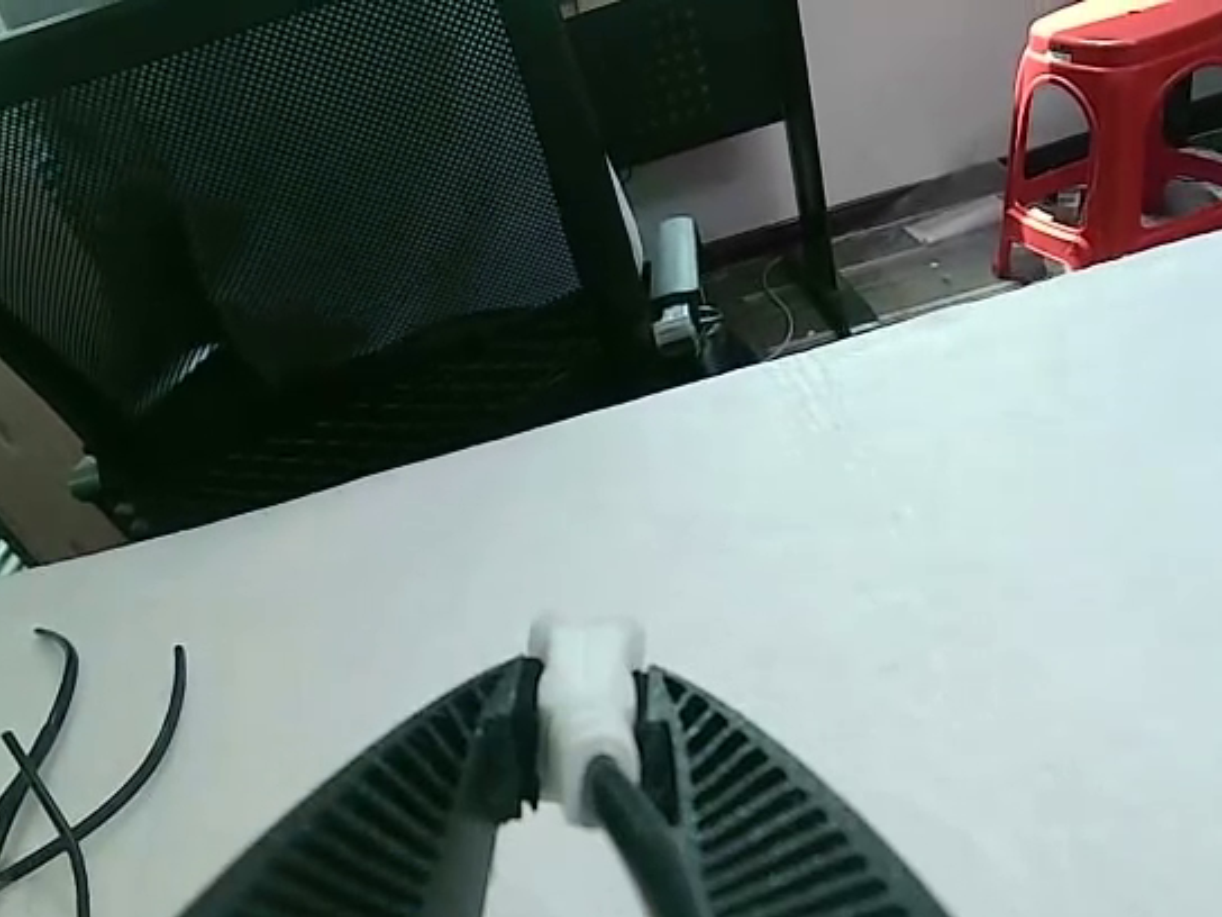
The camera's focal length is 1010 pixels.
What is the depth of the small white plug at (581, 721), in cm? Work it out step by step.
Physical size ≈ 1.2 cm
Opposite edges: (540, 721), (634, 721)
Size in the image = 634 - 540 = 94 px
Distance from the camera = focal length · physical size / size in the image = 1010 · 1.2 / 94 = 12.9 cm
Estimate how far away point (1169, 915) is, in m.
0.230
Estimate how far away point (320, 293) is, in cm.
73.9
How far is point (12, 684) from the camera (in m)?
0.416
